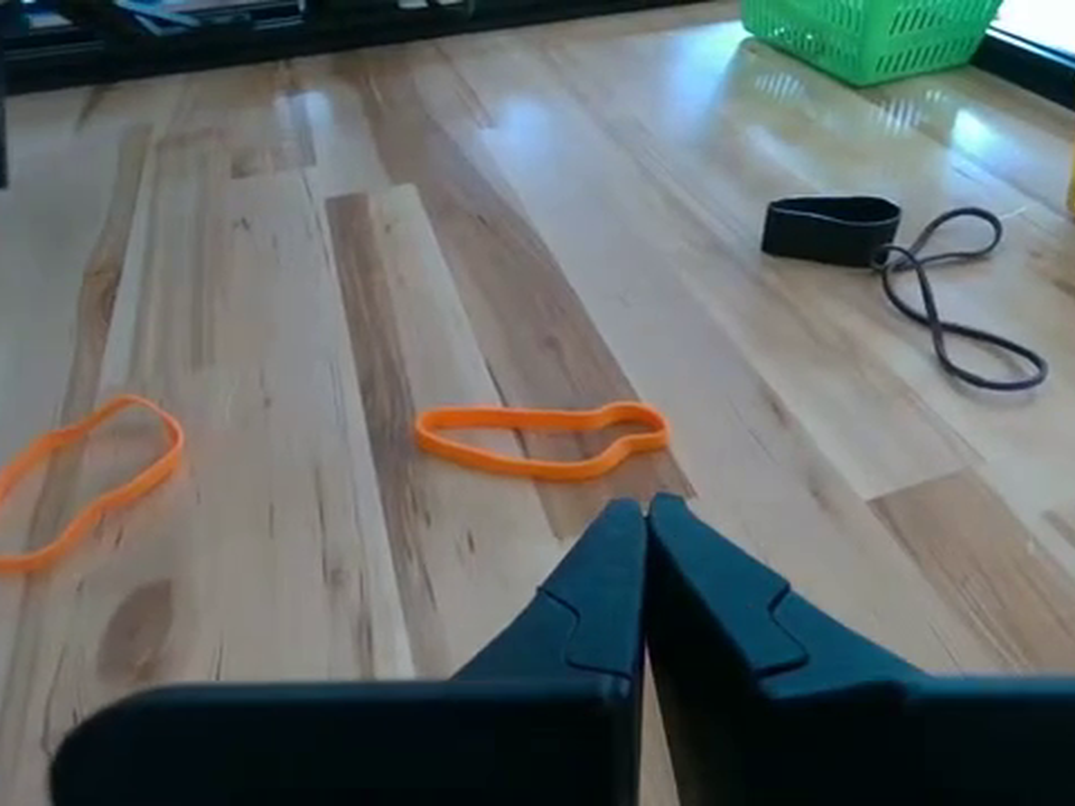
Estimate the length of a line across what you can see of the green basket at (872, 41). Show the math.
True size ~ 12.9 cm
Edges: (767, 42), (979, 42)
Size in pixels = 979 - 767 = 212 px
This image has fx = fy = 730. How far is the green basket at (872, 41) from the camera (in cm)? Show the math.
Depth = focal length * true size / size in pixels = 730 * 12.9 / 212 = 44.4 cm
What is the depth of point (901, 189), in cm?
34.4
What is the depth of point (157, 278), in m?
0.30
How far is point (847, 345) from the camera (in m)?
0.26
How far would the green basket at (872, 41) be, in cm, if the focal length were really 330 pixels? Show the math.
Depth = focal length * true size / size in pixels = 330 * 12.9 / 212 = 20.1 cm
